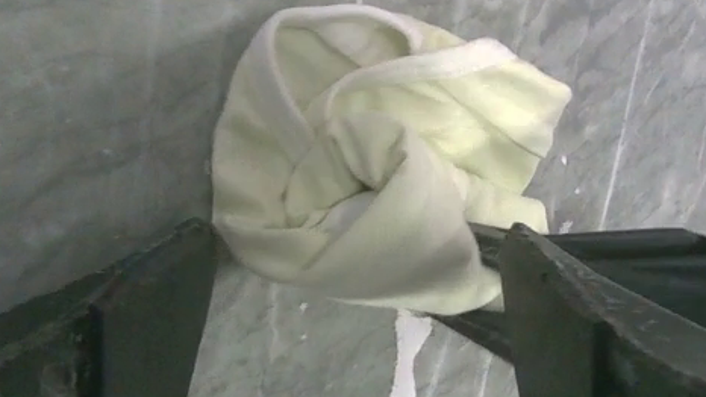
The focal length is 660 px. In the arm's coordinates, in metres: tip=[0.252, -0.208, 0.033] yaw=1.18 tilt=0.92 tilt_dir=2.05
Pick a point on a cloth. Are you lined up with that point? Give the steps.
Cloth: pixel (387, 126)
Spot straight below the gripper: (351, 230)
Offset right in the image ≈ 0.009 m
Offset up in the image ≈ 0.023 m
Image right, in the arm's axes = (cos(yaw), sin(yaw)) = (cos(1.18), sin(1.18)) = (0.381, 0.925)
Image up, in the arm's axes = (-sin(yaw), cos(yaw)) = (-0.925, 0.381)
Move = offset right * image right + offset up * image up = 0.009 * (0.381, 0.925) + 0.023 * (-0.925, 0.381) = (-0.018, 0.017) m
New position = tip + move = (0.252, -0.208) + (-0.018, 0.017) = (0.234, -0.191) m
Length of the move = sqrt((-0.018)^2 + 0.017^2) = 0.025 m
Lined up (within 0.02 m)? 0.025 >= 0.02, so no
